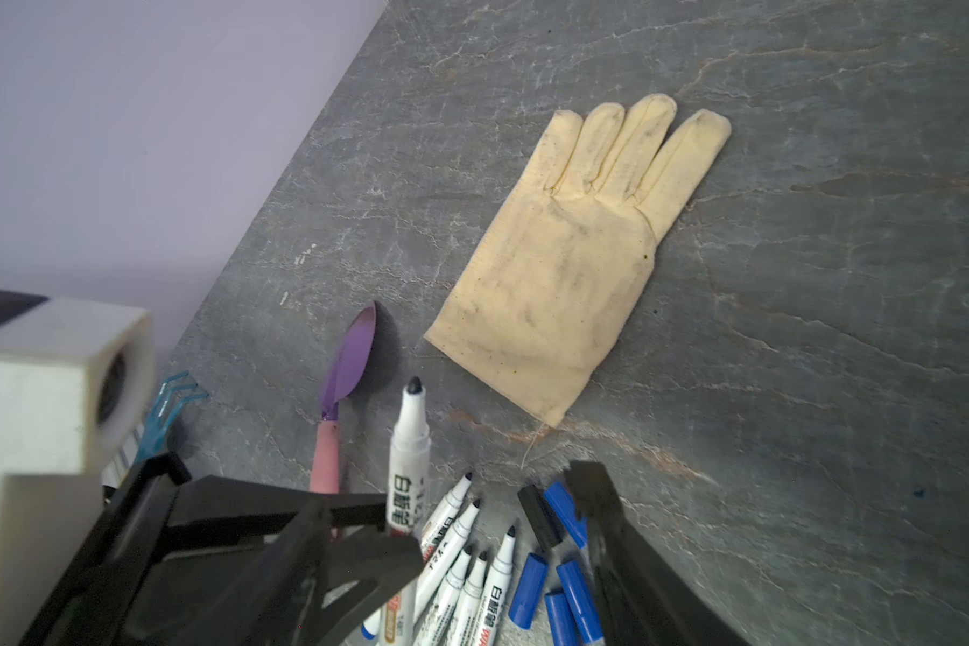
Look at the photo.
[request] Is 10 cm more than the distance from the fingertips to the purple trowel at pixel [353, 353]? Return a boolean.
[reply] false
[request] What's the fingertip-to-target distance if the target is the cream work glove at pixel [543, 297], in cm? Round it. Tell me briefly.
[reply] Something like 20 cm.
[request] How far do the fingertips need to slide left or right to match up with the pink handle at pixel [324, 478], in cm? Round it. Tell me briefly.
[reply] About 10 cm to the left, I think.
[request] Would the gripper still be short of the pink handle at pixel [324, 478] after advancing 20 cm in the direction it points? Return a boolean.
[reply] false
